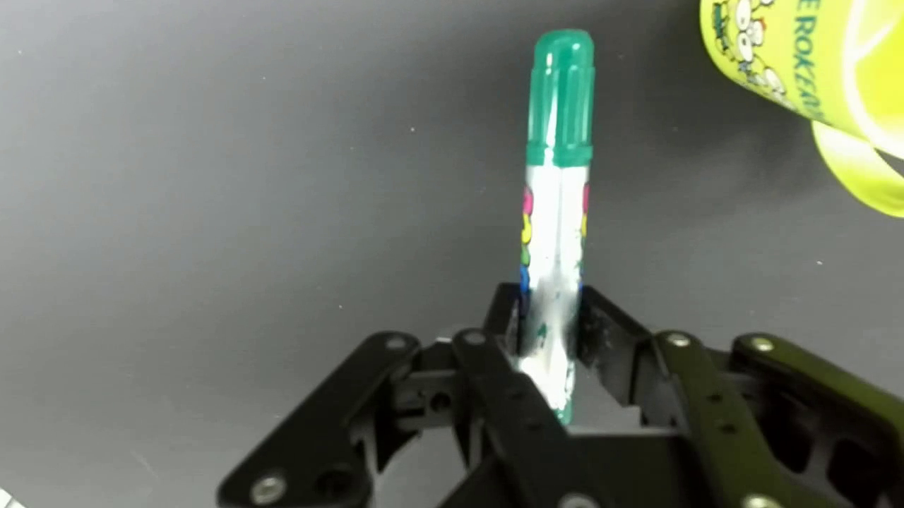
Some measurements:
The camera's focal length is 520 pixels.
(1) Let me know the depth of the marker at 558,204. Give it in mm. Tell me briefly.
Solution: The camera sees the marker at 558,204 at a depth of 148 millimetres.
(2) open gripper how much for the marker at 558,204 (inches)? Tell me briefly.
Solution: The physical width of the marker at 558,204 comes out to 0.7 inches.
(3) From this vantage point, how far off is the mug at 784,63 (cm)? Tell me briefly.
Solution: In this image, the depth of the mug at 784,63 is roughly 16.1 centimetres.
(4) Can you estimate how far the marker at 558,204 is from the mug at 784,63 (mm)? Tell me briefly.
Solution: The marker at 558,204 lies at a distance from the mug at 784,63 of about 87 millimetres.
